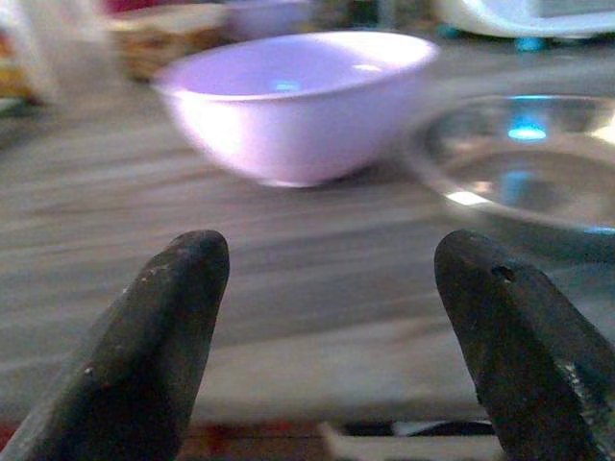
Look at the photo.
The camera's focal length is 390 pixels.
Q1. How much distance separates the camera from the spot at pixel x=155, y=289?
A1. 6.9 centimeters.

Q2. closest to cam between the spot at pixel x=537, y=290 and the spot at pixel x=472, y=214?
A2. The spot at pixel x=537, y=290.

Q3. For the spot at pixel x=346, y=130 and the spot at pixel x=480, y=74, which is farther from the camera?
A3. The spot at pixel x=480, y=74.

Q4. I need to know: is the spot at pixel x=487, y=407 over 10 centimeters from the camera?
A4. No.

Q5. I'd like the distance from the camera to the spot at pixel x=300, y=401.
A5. 12.7 centimeters.

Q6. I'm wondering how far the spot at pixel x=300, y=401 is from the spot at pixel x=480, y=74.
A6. 36.7 centimeters.

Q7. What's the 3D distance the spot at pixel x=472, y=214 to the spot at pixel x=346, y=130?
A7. 7.2 centimeters.

